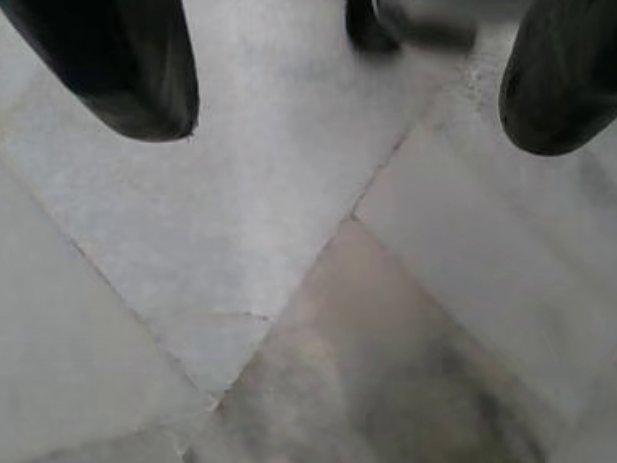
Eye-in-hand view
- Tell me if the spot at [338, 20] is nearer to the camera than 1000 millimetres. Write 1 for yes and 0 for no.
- 1
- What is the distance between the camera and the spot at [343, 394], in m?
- approx. 0.636 metres
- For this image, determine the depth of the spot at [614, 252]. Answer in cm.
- approx. 61.8 centimetres
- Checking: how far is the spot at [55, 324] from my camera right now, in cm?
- approx. 63.6 centimetres
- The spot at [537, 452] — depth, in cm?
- approx. 63.7 centimetres
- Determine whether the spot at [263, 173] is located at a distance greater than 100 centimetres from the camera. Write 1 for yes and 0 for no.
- 0
